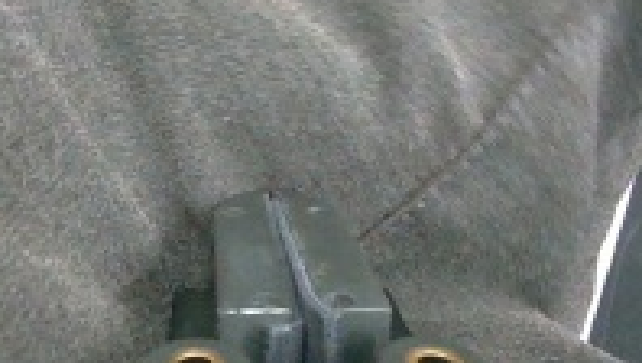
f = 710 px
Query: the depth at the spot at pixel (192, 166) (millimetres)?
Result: Approximately 119 mm.
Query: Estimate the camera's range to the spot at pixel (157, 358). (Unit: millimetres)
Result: Approximately 70 mm.
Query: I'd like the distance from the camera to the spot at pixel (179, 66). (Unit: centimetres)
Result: Approximately 12.1 cm.
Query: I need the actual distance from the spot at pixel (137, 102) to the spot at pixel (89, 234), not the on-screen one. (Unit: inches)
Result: Approximately 1.0 in.
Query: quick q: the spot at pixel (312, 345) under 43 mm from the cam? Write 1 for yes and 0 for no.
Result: 0
